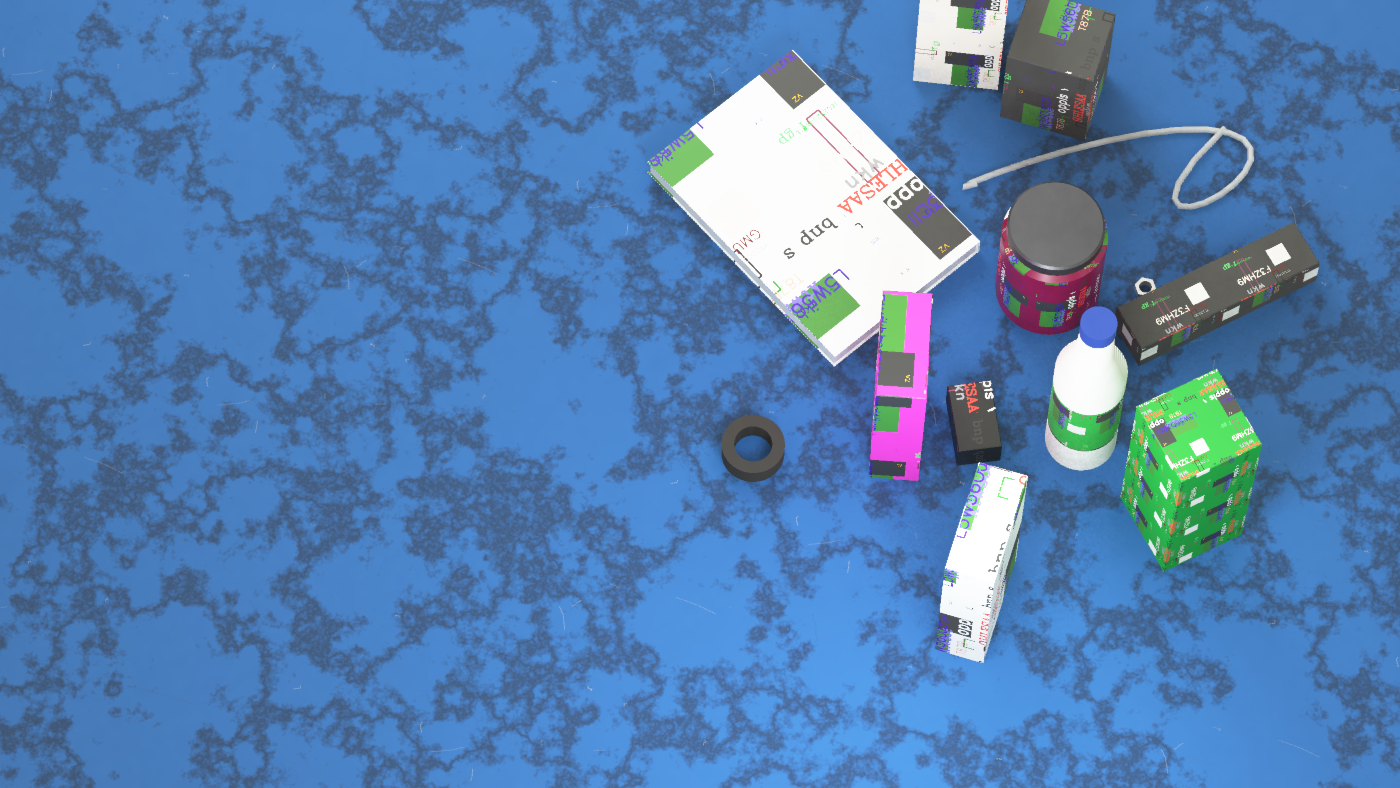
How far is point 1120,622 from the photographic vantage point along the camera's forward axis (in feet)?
17.120

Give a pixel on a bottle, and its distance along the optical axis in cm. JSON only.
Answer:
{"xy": [1087, 394], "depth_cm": 514.0}

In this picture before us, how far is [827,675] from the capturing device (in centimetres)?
519.7

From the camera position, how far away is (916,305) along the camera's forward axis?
5147 millimetres

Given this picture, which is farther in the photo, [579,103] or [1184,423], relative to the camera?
[579,103]

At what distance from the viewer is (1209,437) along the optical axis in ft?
16.662

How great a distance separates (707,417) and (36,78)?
65.9cm

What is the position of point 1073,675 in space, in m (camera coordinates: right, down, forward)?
(0.309, 0.233, 5.199)

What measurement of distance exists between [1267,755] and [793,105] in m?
0.702

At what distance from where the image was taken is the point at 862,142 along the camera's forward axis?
537.4 centimetres

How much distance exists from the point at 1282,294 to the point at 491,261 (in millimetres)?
673

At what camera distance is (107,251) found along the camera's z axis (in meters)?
5.348

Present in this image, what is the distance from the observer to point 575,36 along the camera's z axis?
5436mm

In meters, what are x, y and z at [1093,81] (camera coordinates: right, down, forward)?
(0.332, -0.263, 5.295)

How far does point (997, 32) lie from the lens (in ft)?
17.456

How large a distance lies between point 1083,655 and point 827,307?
373 mm
